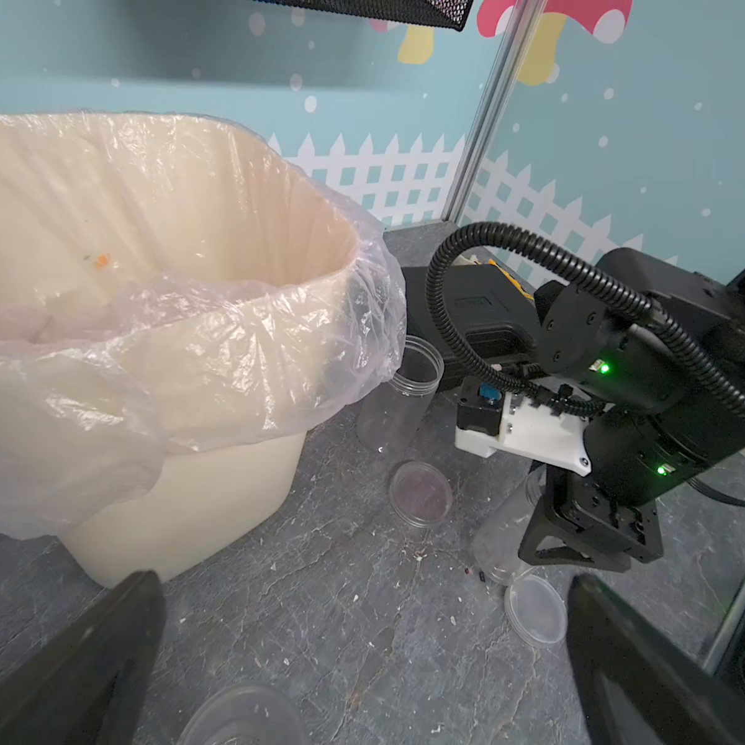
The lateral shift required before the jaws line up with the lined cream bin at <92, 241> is 20.1 cm to the left.
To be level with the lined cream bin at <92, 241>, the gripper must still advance 25.3 cm.
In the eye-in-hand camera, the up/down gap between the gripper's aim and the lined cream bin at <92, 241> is 2.2 cm up.
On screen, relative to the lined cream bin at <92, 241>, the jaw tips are lower.
